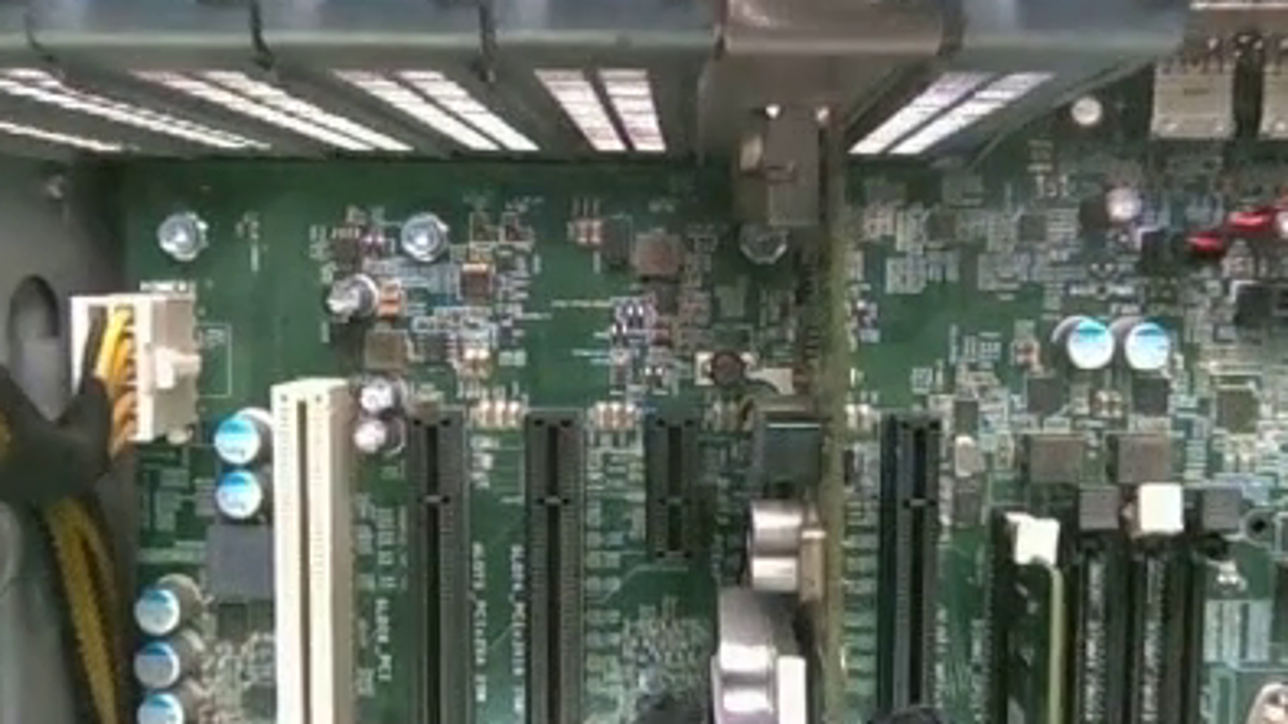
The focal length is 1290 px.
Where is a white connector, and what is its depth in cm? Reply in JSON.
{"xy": [167, 324], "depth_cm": 20.8}
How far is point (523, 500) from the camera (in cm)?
22.5
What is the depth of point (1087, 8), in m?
0.113
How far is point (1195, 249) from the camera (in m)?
0.213
